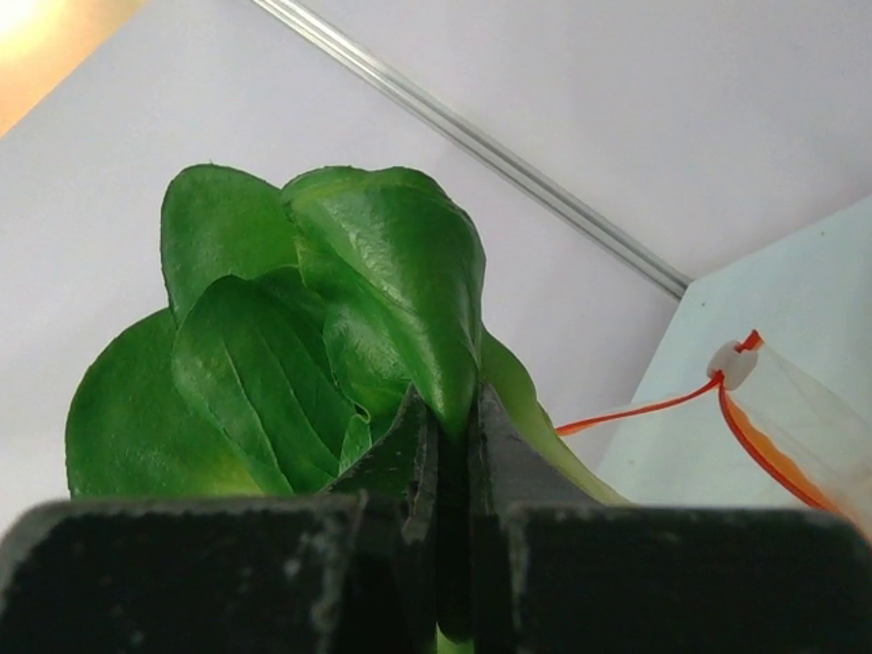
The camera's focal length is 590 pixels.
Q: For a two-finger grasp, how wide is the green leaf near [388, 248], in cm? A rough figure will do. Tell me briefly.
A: Maybe 3 centimetres.
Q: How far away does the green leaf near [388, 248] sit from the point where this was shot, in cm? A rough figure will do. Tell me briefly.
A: Estimated at 11 centimetres.
